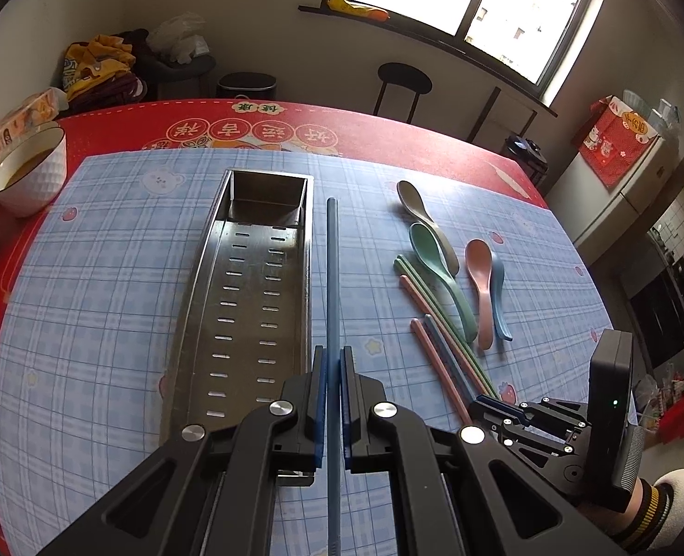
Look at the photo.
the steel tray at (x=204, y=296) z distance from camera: 22.6 cm
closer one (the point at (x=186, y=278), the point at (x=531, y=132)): The point at (x=186, y=278)
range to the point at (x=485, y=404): 21.4 cm
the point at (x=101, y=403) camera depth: 14.9 cm
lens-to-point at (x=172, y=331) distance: 20.4 cm
